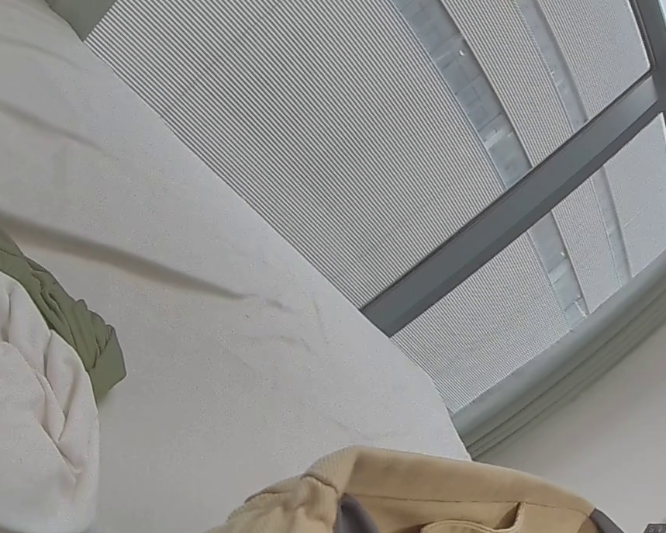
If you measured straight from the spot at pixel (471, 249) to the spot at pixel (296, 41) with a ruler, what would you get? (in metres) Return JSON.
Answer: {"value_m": 0.93}
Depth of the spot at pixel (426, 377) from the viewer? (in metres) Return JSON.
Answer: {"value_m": 1.62}
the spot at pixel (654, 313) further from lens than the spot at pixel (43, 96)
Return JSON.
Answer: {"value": true}
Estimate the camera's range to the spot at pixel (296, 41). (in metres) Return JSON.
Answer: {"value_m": 1.06}
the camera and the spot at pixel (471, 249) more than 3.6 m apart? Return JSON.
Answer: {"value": false}
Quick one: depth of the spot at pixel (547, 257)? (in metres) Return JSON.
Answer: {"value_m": 1.56}
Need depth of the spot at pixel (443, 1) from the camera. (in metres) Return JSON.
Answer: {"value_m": 1.10}
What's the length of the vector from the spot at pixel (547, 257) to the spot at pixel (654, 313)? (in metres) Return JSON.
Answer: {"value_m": 0.81}
